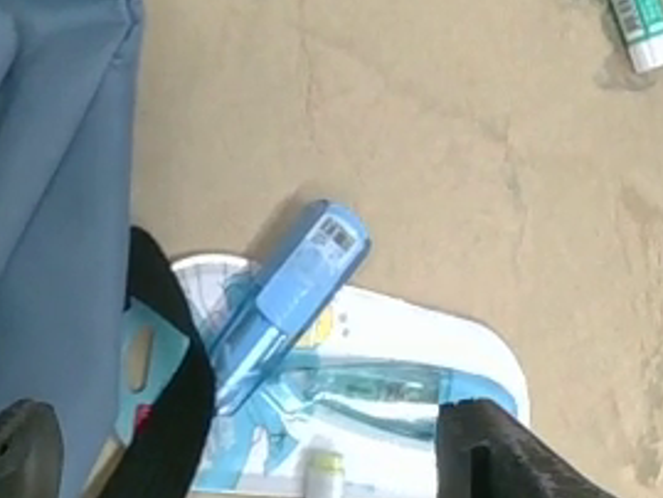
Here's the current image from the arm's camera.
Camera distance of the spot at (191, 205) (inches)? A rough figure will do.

I'd estimate 14 in.

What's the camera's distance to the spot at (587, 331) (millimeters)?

The depth is 437 mm.

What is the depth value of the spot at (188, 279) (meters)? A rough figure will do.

Maybe 0.36 m.

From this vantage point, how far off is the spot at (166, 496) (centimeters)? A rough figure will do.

Its depth is about 33 cm.

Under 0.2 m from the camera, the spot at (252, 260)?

No

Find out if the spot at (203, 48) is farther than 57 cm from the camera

No

